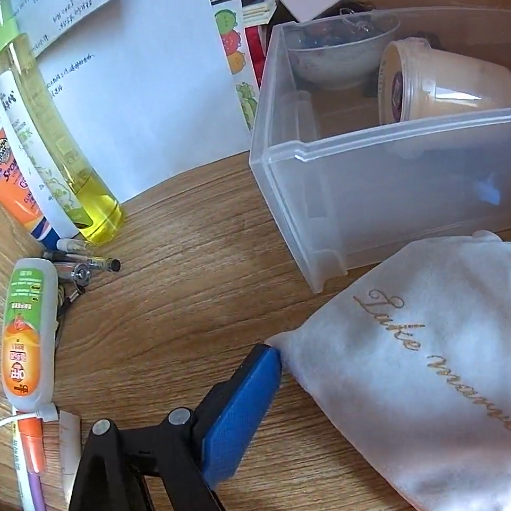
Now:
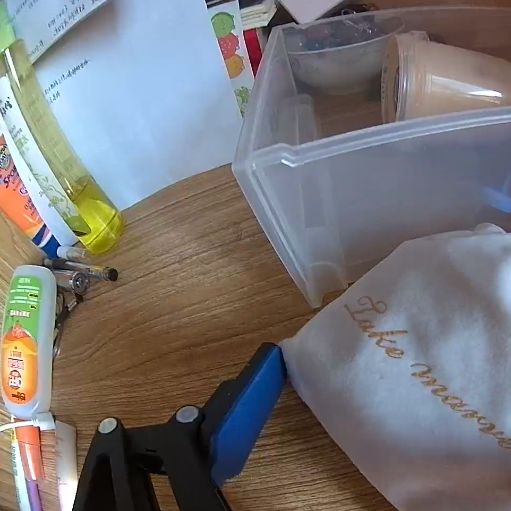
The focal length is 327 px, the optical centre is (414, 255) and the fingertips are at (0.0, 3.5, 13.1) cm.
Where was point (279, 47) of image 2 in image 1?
[280, 44]
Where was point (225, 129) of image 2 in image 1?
[225, 124]
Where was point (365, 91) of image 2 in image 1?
[361, 86]
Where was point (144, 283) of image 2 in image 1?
[147, 272]
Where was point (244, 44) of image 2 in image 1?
[246, 41]
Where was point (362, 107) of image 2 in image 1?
[359, 103]
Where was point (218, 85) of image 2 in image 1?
[220, 81]
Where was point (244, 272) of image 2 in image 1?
[247, 260]
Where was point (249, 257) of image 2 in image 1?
[252, 246]
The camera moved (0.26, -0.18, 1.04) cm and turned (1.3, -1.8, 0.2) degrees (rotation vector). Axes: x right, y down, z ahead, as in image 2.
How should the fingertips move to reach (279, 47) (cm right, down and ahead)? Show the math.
Same point in image 1: (280, 44)
Lens distortion: large, but it mostly cancels out here
With the camera's turn undone = (280, 44) rotated by (-1.3, 1.8, -0.2) degrees = (293, 57)
Disparity in x = 293 - 279 = 14 px
Pixels from centre = 293 - 414 = -121 px
Depth = (focal length × move right - pixels from centre × move ahead) / disparity = (327 × 0.26 - (-121) × 1.04) / 14 = (85.02 - (-125.84)) / 14 = 210.86 / 14 = 15.1 cm
Right of the camera ≈ -8.0 cm
Down from the camera ≈ -12.2 cm
From the fingertips = (right, down, depth) - fingertips = (-8.0, -12.2, 15.1) - (0.0, 3.5, 13.1) = (-8.0, -15.7, 2.0) cm
If I closed now, would that point be between the fingertips? no
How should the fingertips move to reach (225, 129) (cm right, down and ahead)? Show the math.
Same point in image 1: (225, 124)
Lens distortion: large, but it mostly cancels out here
With the camera's turn undone = (225, 124) rotated by (-1.3, 1.8, -0.2) degrees = (240, 135)
Disparity in x = 240 - 225 = 15 px
Pixels from centre = 240 - 414 = -174 px
Depth = (focal length × move right - pixels from centre × move ahead) / disparity = (327 × 0.26 - (-174) × 1.04) / 15 = (85.02 - (-180.96)) / 15 = 265.98 / 15 = 17.7 cm
Right of the camera ≈ -12.4 cm
Down from the camera ≈ -8.2 cm
From the fingertips = (right, down, depth) - fingertips = (-12.4, -8.2, 17.7) - (0.0, 3.5, 13.1) = (-12.4, -11.7, 4.6) cm
If I closed now, would that point be between the fingertips? no
